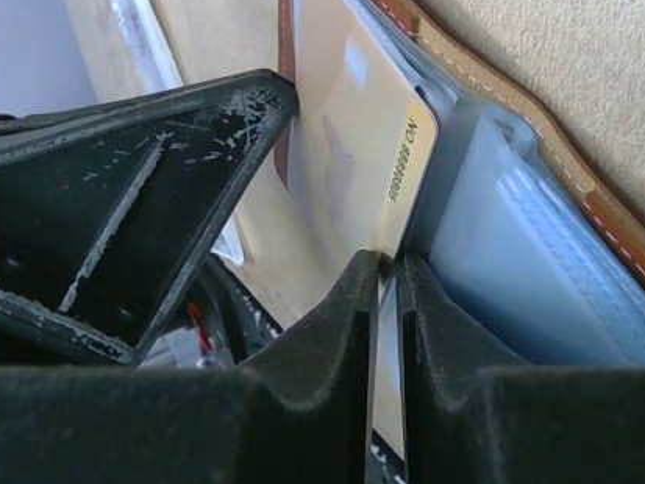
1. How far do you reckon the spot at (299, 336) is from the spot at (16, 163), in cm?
Around 10 centimetres.
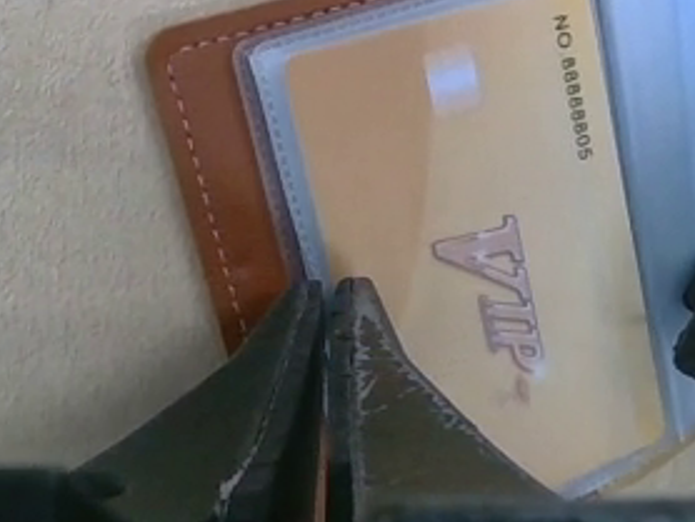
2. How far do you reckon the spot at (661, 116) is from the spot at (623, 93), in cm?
Around 1 centimetre.
